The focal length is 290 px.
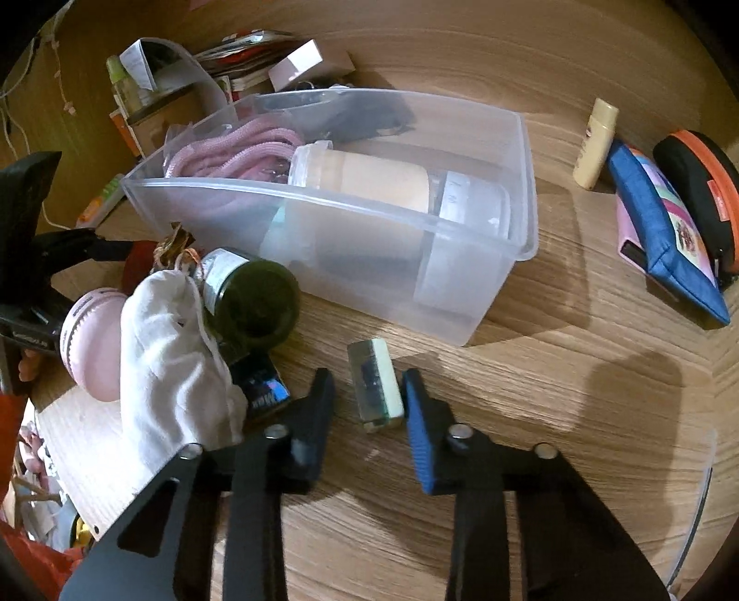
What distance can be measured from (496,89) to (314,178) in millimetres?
268

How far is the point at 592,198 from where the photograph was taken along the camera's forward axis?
0.209 m

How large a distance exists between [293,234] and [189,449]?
0.093 metres

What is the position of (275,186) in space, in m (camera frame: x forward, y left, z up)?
(0.098, 0.035, 0.046)

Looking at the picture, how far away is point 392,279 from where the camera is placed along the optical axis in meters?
0.116

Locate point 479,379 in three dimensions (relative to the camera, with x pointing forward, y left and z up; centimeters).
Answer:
(12.6, -5.5, -3.5)

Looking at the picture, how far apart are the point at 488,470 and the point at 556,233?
19.5 cm

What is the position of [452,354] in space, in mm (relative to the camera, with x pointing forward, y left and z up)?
(135, -43, -24)

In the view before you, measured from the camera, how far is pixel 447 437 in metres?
0.074

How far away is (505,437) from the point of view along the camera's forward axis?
109 millimetres

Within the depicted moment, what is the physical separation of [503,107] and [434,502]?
14.08 inches

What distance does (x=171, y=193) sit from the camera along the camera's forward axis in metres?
0.127

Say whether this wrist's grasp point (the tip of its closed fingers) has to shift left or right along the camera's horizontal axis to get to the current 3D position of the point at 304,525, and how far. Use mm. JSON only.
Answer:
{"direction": "left", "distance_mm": 28}

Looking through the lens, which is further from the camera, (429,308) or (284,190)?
(429,308)

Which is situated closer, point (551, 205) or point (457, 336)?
point (457, 336)

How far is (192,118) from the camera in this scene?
0.226 m

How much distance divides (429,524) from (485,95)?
1.219ft

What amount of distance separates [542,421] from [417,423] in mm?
73

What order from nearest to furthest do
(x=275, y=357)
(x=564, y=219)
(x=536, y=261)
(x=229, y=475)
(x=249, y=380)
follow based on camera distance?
(x=229, y=475) < (x=249, y=380) < (x=275, y=357) < (x=536, y=261) < (x=564, y=219)

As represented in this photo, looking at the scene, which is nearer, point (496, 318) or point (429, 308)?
point (429, 308)

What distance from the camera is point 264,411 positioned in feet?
0.379

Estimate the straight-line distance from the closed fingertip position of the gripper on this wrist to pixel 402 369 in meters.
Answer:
0.018

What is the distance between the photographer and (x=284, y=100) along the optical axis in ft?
0.691

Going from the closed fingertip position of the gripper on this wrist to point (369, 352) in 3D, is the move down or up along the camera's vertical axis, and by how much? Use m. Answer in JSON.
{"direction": "up", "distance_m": 0.019}

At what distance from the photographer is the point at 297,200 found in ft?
0.318

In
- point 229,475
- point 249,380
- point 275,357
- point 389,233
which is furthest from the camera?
point 275,357

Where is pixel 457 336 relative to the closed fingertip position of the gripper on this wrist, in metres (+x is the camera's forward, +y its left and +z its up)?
(0.003, -0.043, 0.022)
